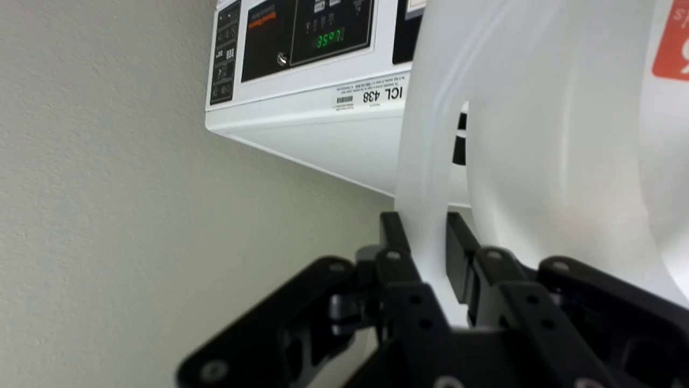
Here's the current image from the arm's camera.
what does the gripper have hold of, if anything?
It's gripping the handle of a translucent white plastic container.
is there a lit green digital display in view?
yes, there is
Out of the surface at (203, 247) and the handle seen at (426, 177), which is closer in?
the handle seen at (426, 177)
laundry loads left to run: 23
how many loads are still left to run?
23 loads
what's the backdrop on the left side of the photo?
a plain, light-coloured wall
